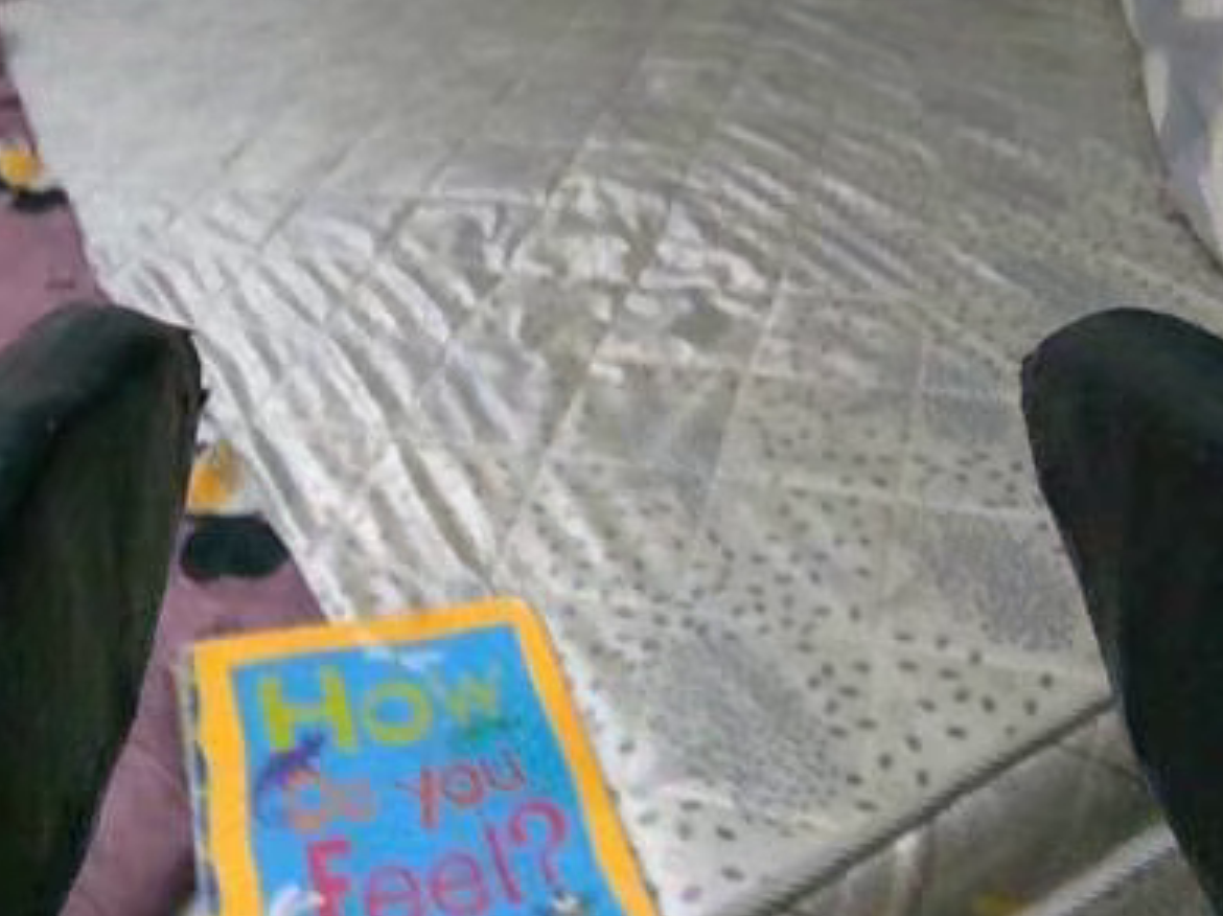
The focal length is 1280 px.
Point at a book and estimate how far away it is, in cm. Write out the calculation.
Pixel: (409, 814)
Edge pixels: (203, 848), (607, 792)
Apparent size = √((607 − 203)² + (848 − 792)²) = 408 px
Actual size ≈ 15.9 cm
Depth = focal length × actual size / apparent size = 1280 × 15.9 / 408 = 49.9 cm
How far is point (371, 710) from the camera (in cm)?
54.7
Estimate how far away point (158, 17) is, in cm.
135.1
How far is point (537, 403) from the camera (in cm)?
74.7
